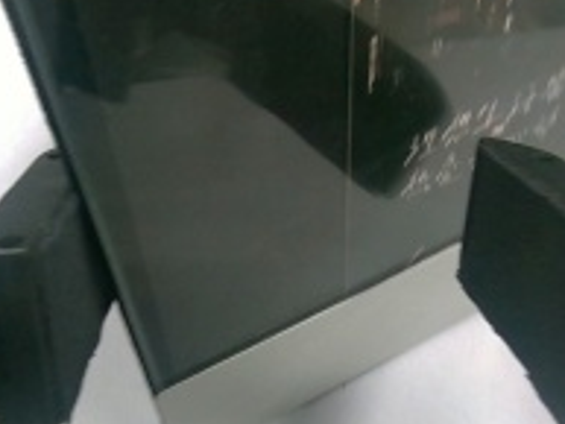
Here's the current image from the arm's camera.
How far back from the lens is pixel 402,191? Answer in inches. Pixel 402,191 sits about 4.1 inches away.
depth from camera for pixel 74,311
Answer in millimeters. Depth: 79 millimeters.
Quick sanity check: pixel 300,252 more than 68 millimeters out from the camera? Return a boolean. true
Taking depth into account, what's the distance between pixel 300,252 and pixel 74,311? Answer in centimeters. I get 3.6 centimeters.
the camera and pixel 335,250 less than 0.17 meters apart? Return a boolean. true
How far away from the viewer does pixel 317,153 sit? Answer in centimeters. Maybe 9.0 centimeters.
